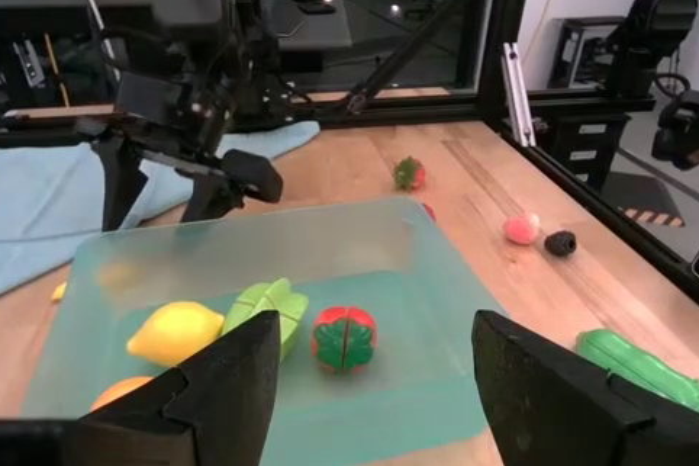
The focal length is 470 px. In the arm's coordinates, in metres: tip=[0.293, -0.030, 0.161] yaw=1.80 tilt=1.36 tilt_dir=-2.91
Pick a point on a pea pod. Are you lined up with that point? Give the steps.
Pea pod: pixel (604, 347)
Spot straight below the gripper: below the picture
Gap right in the picture ~ 0.162 m
Gap up in the picture ~ 0.140 m
Picture right, in the arm's axes = (cos(yaw), sin(yaw)) = (cos(1.80), sin(1.80)) = (-0.227, 0.974)
Picture up, in the arm's axes = (-sin(yaw), cos(yaw)) = (-0.974, -0.227)
Move = gap right * picture right + gap up * picture up = 0.162 * (-0.227, 0.974) + 0.140 * (-0.974, -0.227) = (-0.173, 0.126) m
New position = tip + move = (0.293, -0.030) + (-0.173, 0.126) = (0.120, 0.096) m
Distance to move = sqrt((-0.173)**2 + 0.126**2) = 0.214 m
Lined up (within 0.02 m)? 0.214 >= 0.02, so no
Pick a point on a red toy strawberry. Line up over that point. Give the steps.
Red toy strawberry: pixel (342, 341)
Spot straight below the gripper: below the picture
Gap right in the picture ~ -0.007 m
Gap up in the picture ~ 0.135 m
Picture right, in the arm's axes = (cos(yaw), sin(yaw)) = (cos(1.80), sin(1.80)) = (-0.227, 0.974)
Picture up, in the arm's axes = (-sin(yaw), cos(yaw)) = (-0.974, -0.227)
Move = gap right * picture right + gap up * picture up = -0.007 * (-0.227, 0.974) + 0.135 * (-0.974, -0.227) = (-0.130, -0.037) m
New position = tip + move = (0.293, -0.030) + (-0.130, -0.037) = (0.163, -0.067) m
Distance to move = sqrt((-0.130)**2 + (-0.037)**2) = 0.135 m
Lined up to begin with (within 0.02 m)? 0.135 >= 0.02, so no
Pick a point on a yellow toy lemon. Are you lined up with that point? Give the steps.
Yellow toy lemon: pixel (182, 327)
Spot straight below the gripper: below the picture
Gap right in the picture ~ -0.111 m
Gap up in the picture ~ 0.148 m
Picture right, in the arm's axes = (cos(yaw), sin(yaw)) = (cos(1.80), sin(1.80)) = (-0.227, 0.974)
Picture up, in the arm's axes = (-sin(yaw), cos(yaw)) = (-0.974, -0.227)
Move = gap right * picture right + gap up * picture up = -0.111 * (-0.227, 0.974) + 0.148 * (-0.974, -0.227) = (-0.119, -0.142) m
New position = tip + move = (0.293, -0.030) + (-0.119, -0.142) = (0.174, -0.172) m
Distance to move = sqrt((-0.119)**2 + (-0.142)**2) = 0.185 m
Lined up (within 0.02 m)? 0.185 >= 0.02, so no
